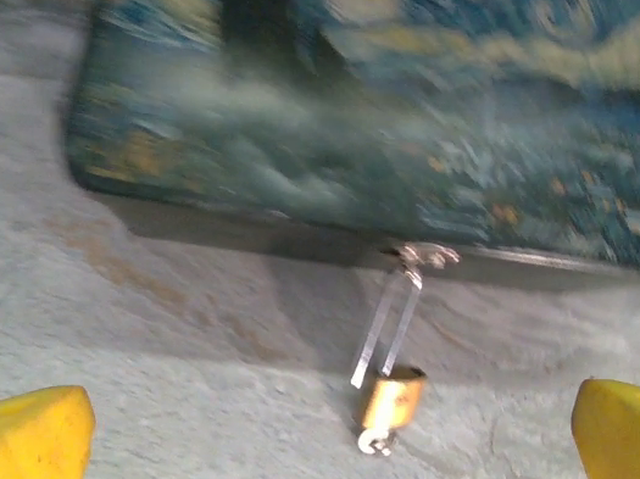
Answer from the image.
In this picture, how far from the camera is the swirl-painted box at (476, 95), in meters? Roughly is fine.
about 0.17 meters
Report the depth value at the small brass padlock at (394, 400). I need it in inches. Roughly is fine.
about 8 inches
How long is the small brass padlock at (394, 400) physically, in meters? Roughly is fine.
about 0.04 meters
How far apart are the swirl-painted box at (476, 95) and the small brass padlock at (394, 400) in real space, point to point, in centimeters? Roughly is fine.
about 13 centimeters
